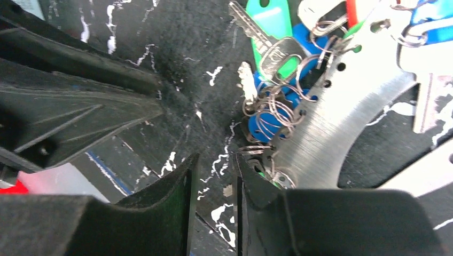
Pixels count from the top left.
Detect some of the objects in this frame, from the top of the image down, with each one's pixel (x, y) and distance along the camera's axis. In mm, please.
- green key tag: [273, 16], 119 mm
- green key tag: [354, 29], 102 mm
- metal key ring: [401, 40], 95 mm
- silver key: [274, 53], 124 mm
- silver key: [418, 55], 95 mm
- curved metal plate: [364, 82], 110 mm
- metal key ring: [246, 112], 154 mm
- silver key: [425, 118], 109 mm
- blue key tag: [263, 127], 146 mm
- silver key: [432, 172], 116 mm

